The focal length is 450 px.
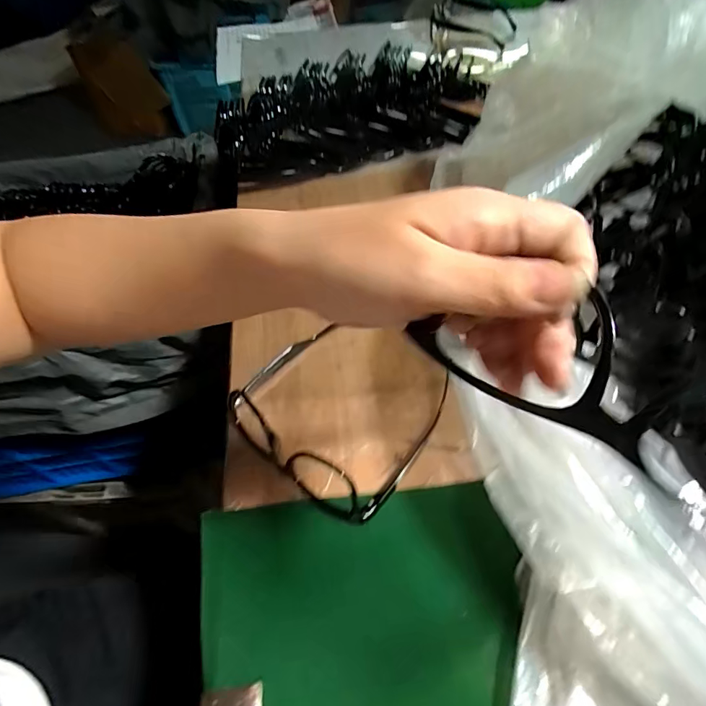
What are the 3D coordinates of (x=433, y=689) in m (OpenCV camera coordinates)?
(0.048, 0.201, 0.266)

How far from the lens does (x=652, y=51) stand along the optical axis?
339 mm

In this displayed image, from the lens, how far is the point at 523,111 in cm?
42.1

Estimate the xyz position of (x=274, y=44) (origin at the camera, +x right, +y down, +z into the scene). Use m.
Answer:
(-0.161, -0.636, 0.919)

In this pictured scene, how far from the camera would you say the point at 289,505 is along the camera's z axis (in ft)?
1.070

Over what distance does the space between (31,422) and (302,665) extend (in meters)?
0.554

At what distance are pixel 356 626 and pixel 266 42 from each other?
1055 mm

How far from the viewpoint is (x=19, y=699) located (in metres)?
0.301

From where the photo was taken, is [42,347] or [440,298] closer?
[440,298]

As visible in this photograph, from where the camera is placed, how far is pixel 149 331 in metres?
0.259

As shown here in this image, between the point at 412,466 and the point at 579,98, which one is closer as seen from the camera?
the point at 412,466

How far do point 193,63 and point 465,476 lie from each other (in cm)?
178.1

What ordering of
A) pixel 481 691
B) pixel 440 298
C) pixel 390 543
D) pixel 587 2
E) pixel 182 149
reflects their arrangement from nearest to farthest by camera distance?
pixel 440 298 < pixel 481 691 < pixel 390 543 < pixel 587 2 < pixel 182 149

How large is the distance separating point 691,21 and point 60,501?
41.20 inches

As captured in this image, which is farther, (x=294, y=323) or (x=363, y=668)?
(x=294, y=323)

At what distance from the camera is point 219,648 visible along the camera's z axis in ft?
0.920

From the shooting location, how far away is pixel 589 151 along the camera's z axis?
13.36 inches

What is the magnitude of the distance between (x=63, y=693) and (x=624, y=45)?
0.651m

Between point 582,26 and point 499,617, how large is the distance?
0.481 meters

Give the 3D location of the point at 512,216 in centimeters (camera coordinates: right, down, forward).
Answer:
(5.6, -4.8, 15.6)

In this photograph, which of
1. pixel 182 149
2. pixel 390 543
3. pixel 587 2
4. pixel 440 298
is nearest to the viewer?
pixel 440 298

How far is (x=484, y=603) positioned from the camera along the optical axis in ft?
0.949

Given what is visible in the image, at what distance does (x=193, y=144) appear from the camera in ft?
2.532
